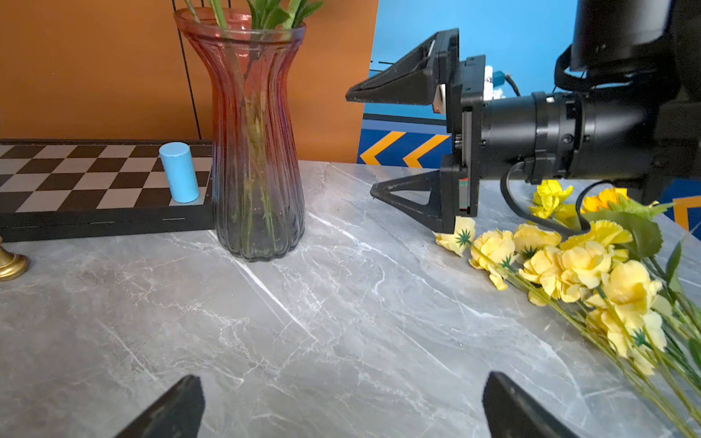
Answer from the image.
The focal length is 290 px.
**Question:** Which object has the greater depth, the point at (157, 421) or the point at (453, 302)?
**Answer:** the point at (453, 302)

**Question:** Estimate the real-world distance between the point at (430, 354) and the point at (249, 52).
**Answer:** approximately 28.4 cm

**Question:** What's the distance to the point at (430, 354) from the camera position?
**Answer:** approximately 27.6 cm

